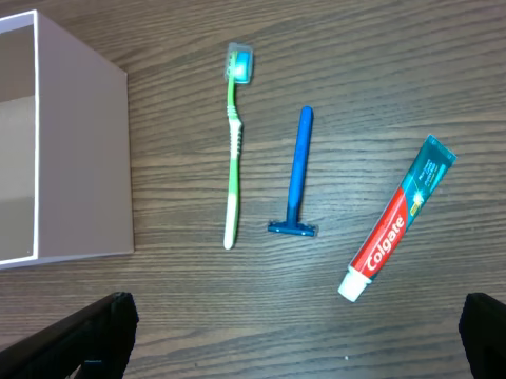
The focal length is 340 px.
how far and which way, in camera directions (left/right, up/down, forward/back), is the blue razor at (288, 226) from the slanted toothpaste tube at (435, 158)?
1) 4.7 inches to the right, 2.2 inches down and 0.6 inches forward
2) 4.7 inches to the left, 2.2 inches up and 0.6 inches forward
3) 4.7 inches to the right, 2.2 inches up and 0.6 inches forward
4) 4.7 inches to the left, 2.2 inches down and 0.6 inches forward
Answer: 4
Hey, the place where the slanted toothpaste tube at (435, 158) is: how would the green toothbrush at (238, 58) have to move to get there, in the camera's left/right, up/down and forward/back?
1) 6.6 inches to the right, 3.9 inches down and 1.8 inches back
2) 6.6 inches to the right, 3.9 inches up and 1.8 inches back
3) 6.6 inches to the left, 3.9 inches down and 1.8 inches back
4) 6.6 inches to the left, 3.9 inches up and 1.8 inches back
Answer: 1
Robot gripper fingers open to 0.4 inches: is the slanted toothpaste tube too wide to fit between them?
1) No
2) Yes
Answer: 2
